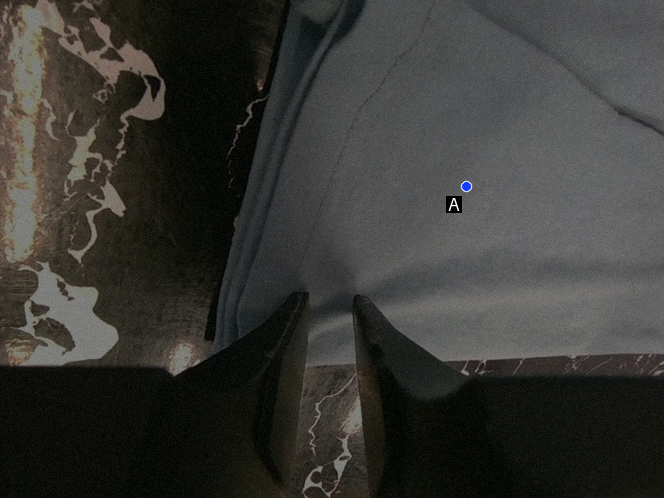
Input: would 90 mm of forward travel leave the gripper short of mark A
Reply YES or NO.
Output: NO
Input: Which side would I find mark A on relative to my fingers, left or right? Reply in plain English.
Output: Looks like right.
